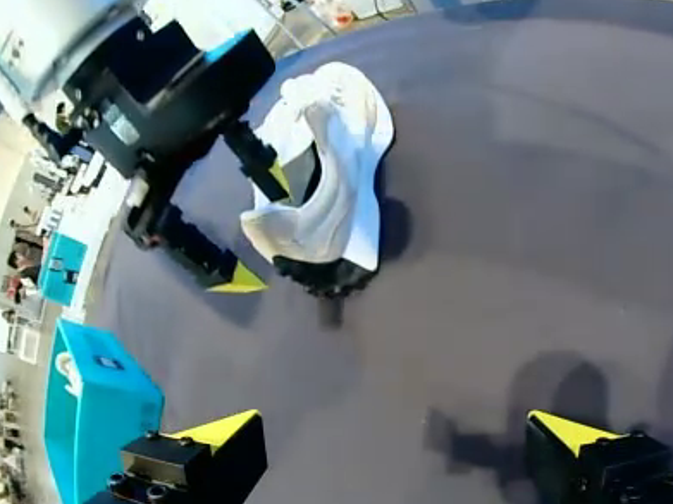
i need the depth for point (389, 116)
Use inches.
14.9
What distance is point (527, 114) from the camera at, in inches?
11.7
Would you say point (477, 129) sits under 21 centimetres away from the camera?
No
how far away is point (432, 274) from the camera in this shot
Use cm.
29.7
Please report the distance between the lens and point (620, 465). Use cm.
5.0
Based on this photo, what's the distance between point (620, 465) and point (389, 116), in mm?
382
